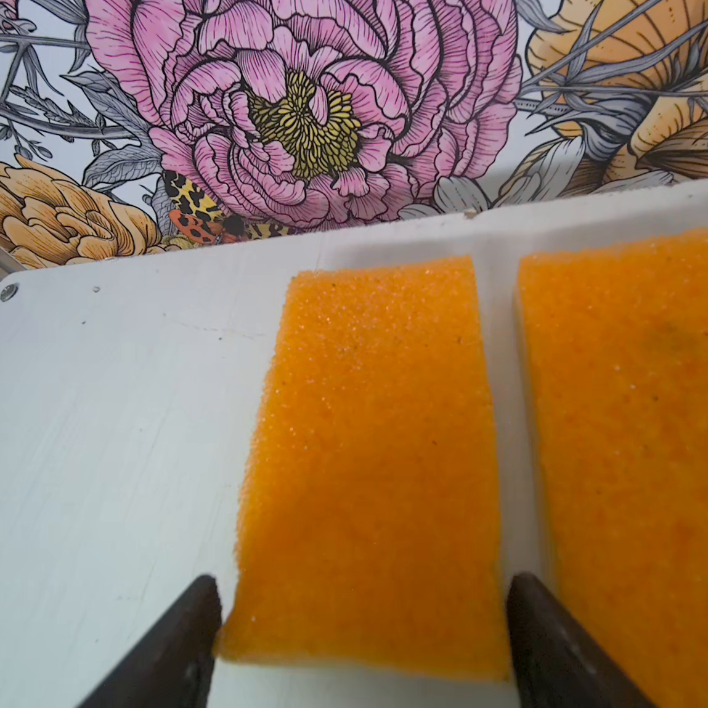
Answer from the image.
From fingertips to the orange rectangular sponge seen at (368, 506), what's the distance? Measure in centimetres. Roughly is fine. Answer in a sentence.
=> The Euclidean distance from the gripper fingertips to the orange rectangular sponge seen at (368, 506) is 2 cm.
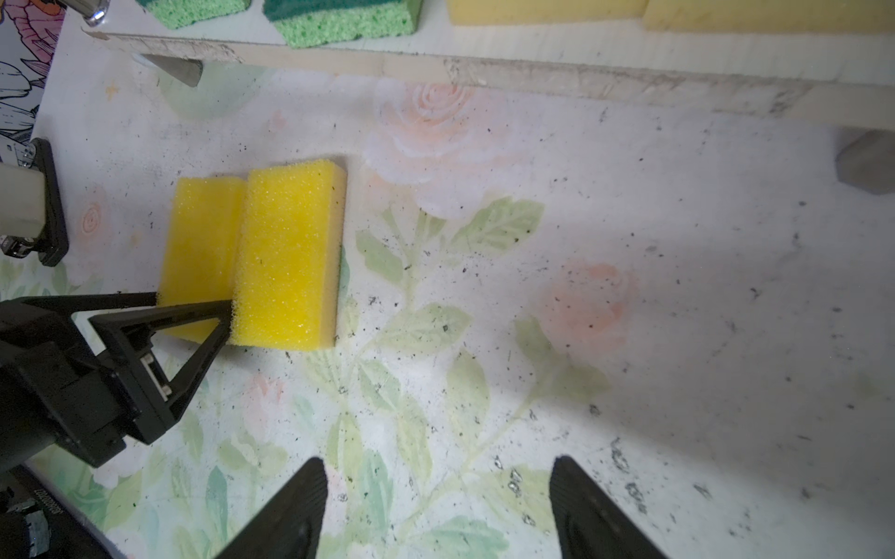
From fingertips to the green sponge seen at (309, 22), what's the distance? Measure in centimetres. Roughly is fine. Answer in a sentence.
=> The Euclidean distance from the gripper fingertips to the green sponge seen at (309, 22) is 18 cm.
